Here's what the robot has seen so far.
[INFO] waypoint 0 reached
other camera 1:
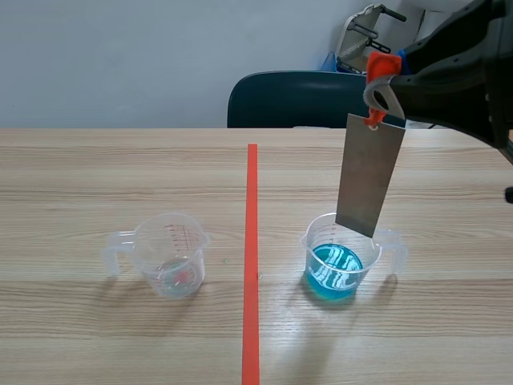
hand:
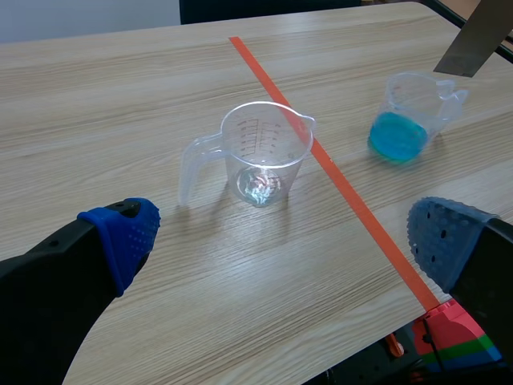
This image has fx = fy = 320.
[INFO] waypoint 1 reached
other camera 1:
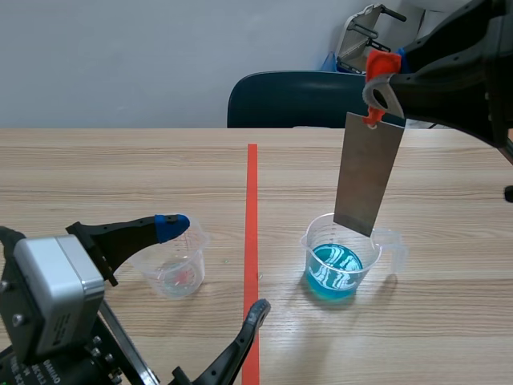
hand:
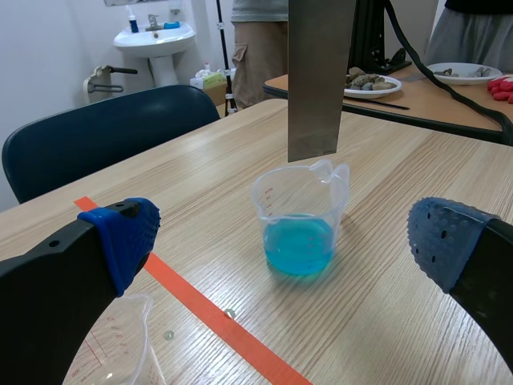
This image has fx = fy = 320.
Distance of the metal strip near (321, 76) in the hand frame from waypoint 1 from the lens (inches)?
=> 8.4 inches
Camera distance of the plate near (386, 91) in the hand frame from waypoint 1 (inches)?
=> 28.4 inches
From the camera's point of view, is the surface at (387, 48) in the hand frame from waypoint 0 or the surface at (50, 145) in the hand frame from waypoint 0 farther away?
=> The surface at (387, 48) in the hand frame from waypoint 0
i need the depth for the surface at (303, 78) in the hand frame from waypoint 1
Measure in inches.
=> 8.4 inches
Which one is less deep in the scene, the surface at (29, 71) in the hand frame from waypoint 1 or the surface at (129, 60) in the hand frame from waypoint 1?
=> The surface at (29, 71) in the hand frame from waypoint 1
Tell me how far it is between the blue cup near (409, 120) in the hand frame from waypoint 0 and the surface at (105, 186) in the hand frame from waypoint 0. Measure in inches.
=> 14.6 inches
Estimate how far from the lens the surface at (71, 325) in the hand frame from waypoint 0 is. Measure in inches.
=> 3.0 inches
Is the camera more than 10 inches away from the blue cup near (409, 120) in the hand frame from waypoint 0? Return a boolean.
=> True
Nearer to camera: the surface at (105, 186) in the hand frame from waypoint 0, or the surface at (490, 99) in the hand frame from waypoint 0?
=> The surface at (105, 186) in the hand frame from waypoint 0
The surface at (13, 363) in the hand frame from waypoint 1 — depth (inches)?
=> 2.4 inches
